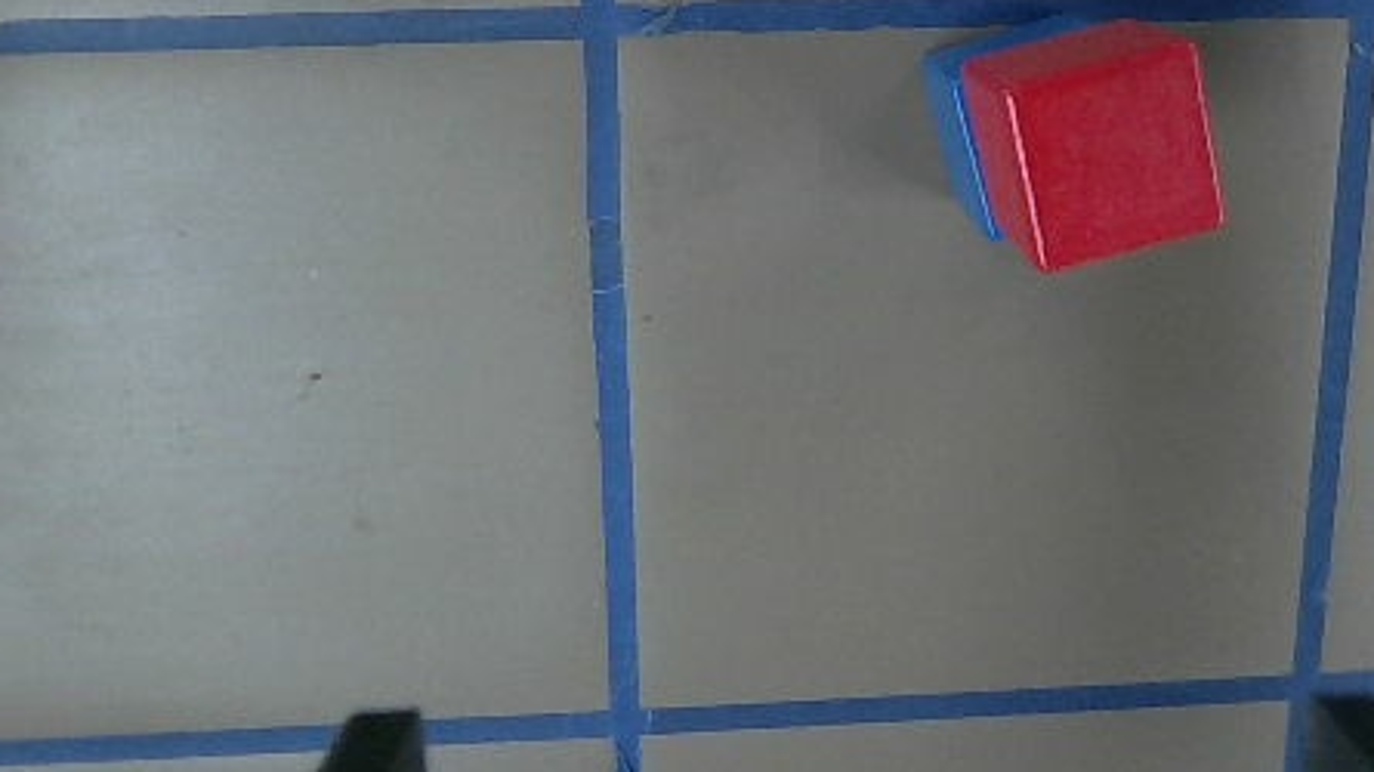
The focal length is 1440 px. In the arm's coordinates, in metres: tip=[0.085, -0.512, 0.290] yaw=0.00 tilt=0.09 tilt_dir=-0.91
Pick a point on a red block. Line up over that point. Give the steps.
Red block: pixel (1094, 137)
Going straight down, the gripper lands at: (733, 230)
Offset right in the image ~ 0.086 m
Offset up in the image ~ 0.039 m
Image right, in the arm's axes = (cos(yaw), sin(yaw)) = (cos(0.00), sin(0.00)) = (1.000, 0.000)
Image up, in the arm's axes = (-sin(yaw), cos(yaw)) = (0.000, 1.000)
Move = offset right * image right + offset up * image up = 0.086 * (1.000, 0.000) + 0.039 * (0.000, 1.000) = (0.086, 0.039) m
Goal = tip + move = (0.085, -0.512) + (0.086, 0.039) = (0.171, -0.473) m
Distance to move = sqrt(0.086**2 + 0.039**2) = 0.094 m
Lined up to begin with (within 0.02 m)? 0.094 >= 0.02, so no
